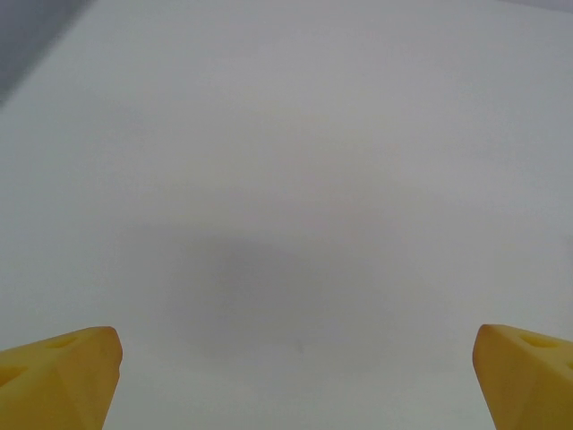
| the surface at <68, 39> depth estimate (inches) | 13.1 |
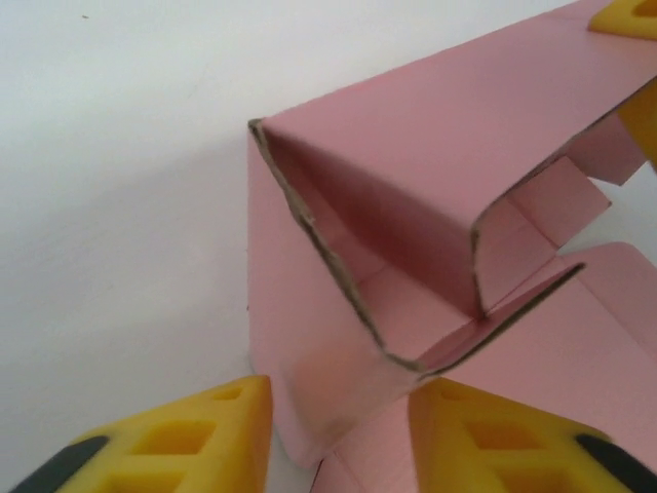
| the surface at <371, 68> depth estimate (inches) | 9.3 |
